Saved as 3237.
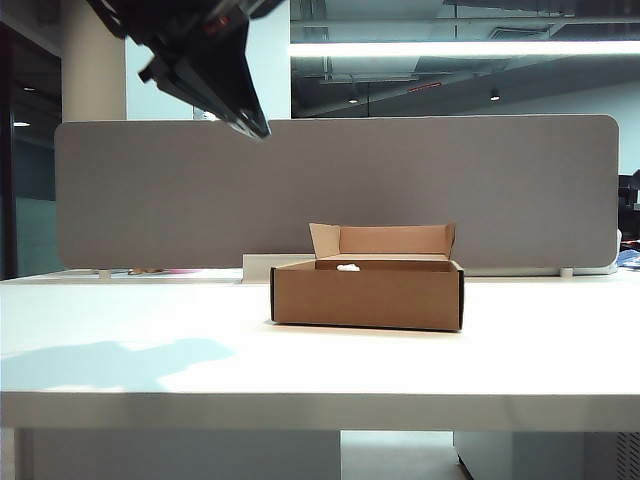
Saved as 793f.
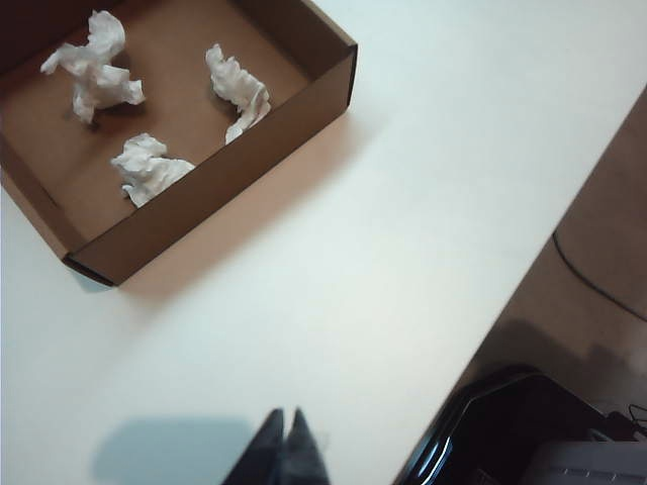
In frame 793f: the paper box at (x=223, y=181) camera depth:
284 millimeters
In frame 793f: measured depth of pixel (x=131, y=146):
296 millimeters
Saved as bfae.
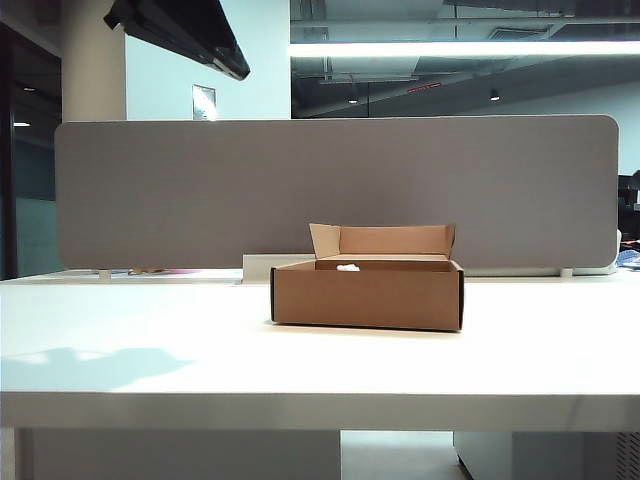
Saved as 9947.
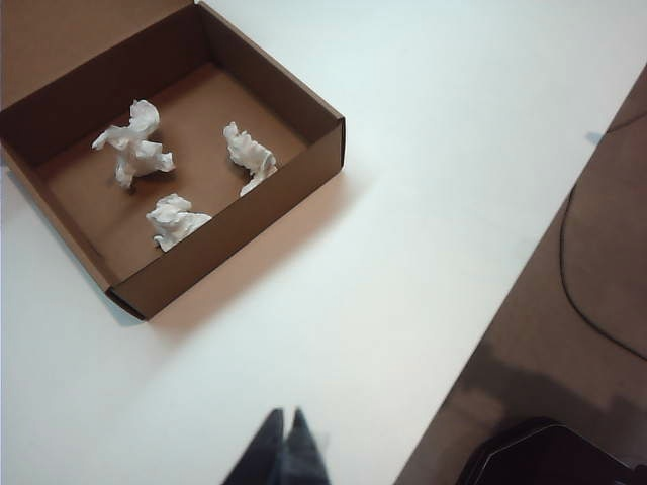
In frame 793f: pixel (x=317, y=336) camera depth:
287 millimeters
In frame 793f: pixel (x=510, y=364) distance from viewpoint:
1010 millimeters
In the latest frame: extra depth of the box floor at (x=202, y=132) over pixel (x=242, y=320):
73 millimeters
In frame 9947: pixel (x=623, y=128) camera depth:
1332 millimeters
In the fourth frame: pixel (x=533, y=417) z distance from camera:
996 millimeters
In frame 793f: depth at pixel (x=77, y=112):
306 millimeters
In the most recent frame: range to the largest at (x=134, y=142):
356 millimeters
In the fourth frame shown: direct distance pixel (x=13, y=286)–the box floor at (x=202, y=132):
193 millimeters
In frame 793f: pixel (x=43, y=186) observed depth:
305 millimeters
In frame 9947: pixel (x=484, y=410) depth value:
1001 millimeters
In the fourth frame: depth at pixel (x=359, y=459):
299 millimeters
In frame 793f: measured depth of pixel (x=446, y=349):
288 millimeters
